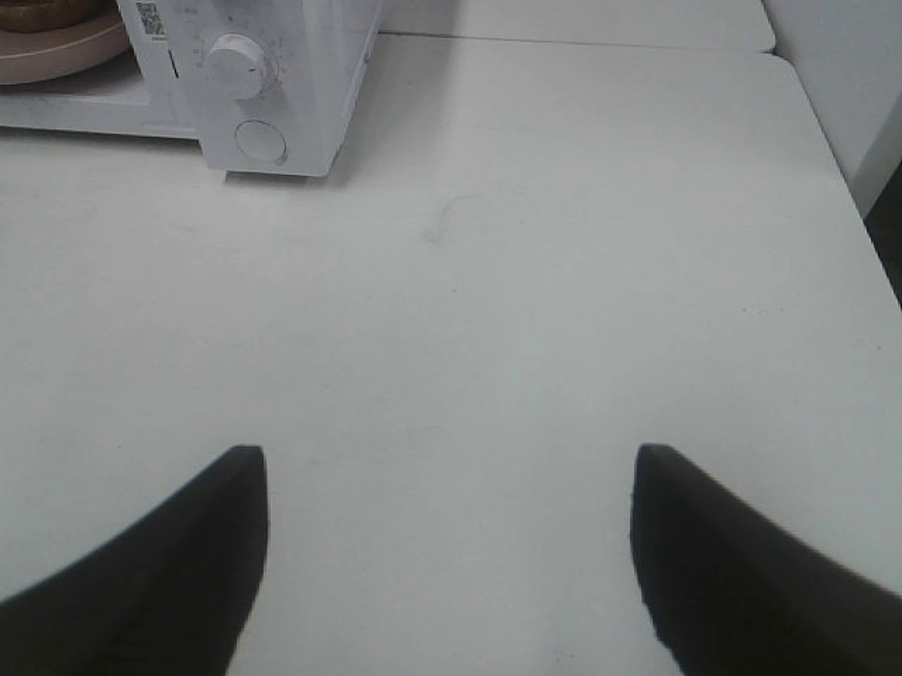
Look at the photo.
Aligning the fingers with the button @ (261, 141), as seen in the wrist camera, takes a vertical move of 6 mm up.
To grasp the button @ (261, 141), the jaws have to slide left.
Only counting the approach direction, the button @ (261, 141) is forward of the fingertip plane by 414 mm.
